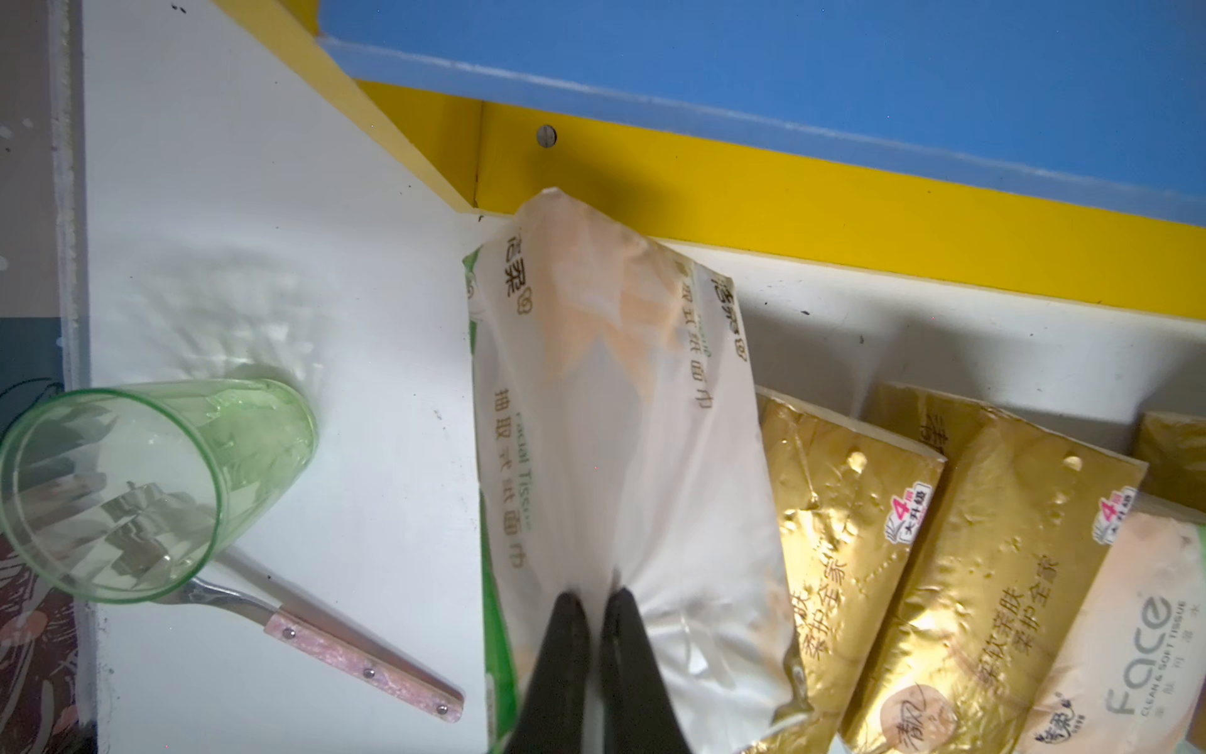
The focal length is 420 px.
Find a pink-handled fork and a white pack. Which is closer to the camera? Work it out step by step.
Pink-handled fork: pixel (366, 665), depth: about 23.6 cm
White pack: pixel (619, 425), depth: about 9.9 cm
Depths: 9.9 < 23.6
Answer: white pack
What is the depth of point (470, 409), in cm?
23.0
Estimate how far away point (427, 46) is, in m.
0.077
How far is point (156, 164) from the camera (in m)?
0.205
